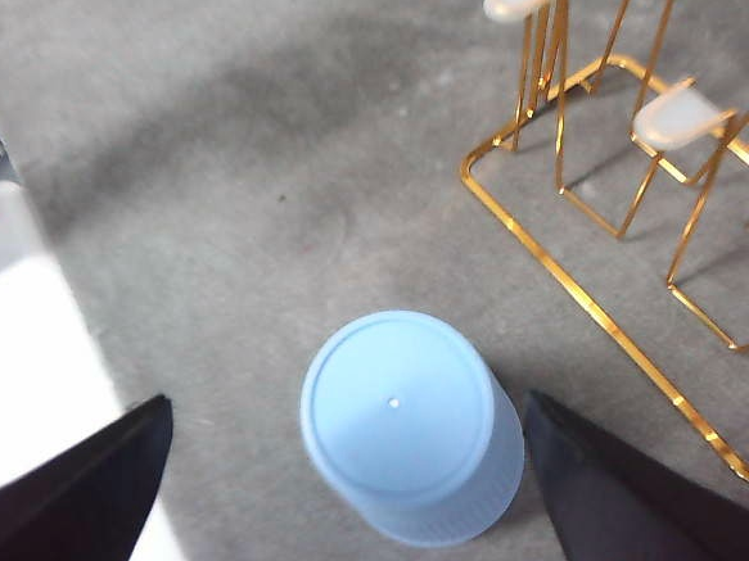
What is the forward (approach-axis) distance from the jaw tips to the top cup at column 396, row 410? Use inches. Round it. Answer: 3
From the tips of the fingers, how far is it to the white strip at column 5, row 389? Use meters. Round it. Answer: 0.34
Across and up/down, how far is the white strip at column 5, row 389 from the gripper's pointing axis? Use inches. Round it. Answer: 9 to the left; 5 down
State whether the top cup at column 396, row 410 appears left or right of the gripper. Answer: right
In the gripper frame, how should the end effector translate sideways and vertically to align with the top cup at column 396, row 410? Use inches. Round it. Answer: 1 to the right; 2 down
